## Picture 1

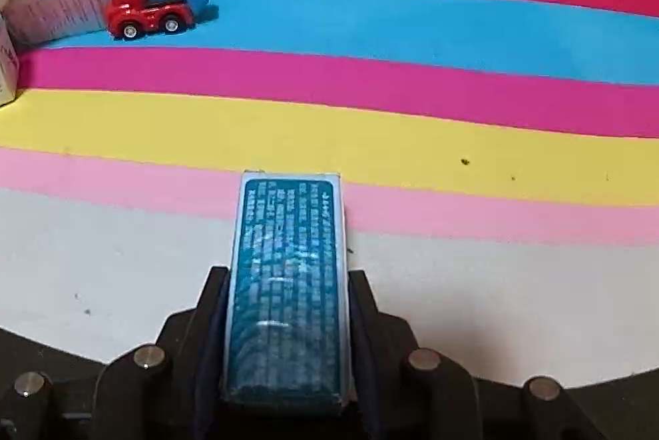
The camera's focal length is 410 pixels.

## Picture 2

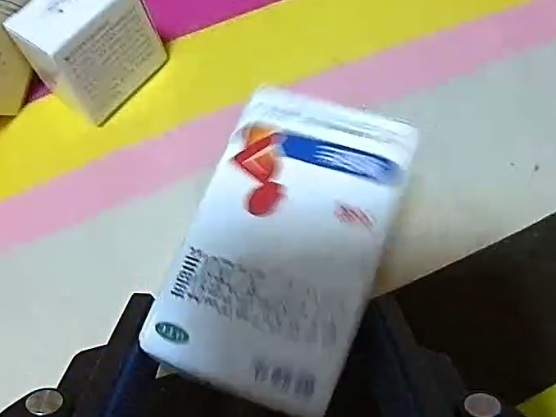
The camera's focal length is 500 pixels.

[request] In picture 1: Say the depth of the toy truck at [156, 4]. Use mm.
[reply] 216 millimetres
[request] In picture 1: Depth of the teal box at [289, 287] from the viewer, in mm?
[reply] 102 millimetres
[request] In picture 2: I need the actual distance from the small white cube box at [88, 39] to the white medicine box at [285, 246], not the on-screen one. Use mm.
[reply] 110 millimetres
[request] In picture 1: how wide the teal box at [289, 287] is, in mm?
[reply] 31 millimetres
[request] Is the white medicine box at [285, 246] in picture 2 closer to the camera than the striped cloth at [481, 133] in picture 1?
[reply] yes
